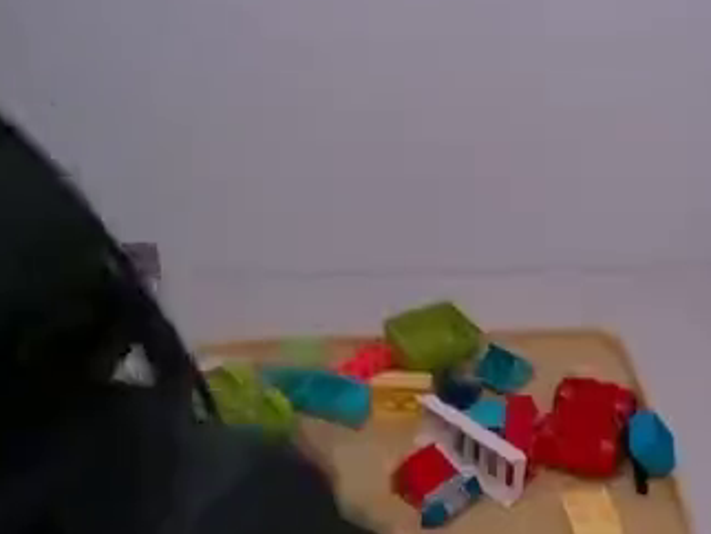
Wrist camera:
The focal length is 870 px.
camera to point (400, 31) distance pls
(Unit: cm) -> The camera is 77.8 cm from point (400, 31).
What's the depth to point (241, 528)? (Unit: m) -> Approximately 0.152 m.
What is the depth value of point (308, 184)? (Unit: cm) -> Estimated at 85.8 cm.
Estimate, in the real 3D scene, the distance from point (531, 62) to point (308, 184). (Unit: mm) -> About 243 mm apart.
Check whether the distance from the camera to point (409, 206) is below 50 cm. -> No.
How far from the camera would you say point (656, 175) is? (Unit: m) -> It's 0.818 m away.
